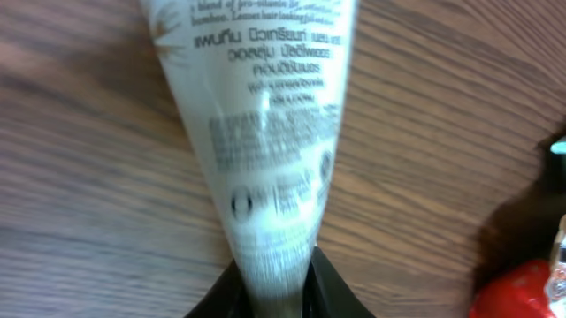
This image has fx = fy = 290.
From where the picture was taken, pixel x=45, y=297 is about 0.131 meters away.
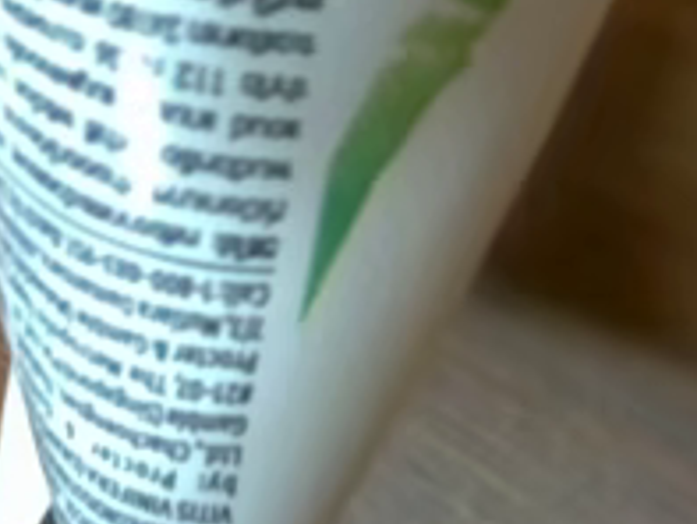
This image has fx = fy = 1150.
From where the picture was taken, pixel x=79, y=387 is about 0.063 meters away.
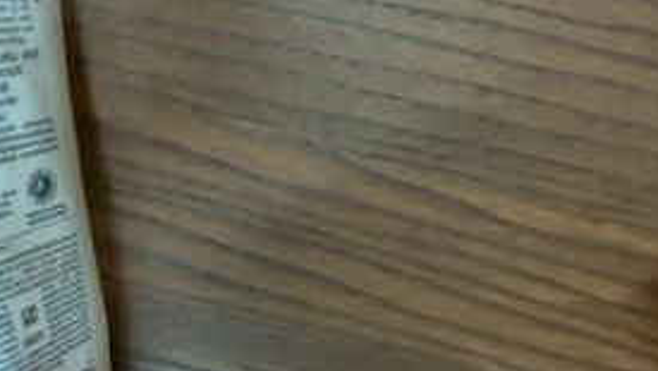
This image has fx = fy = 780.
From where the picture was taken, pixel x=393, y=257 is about 0.230 meters away.
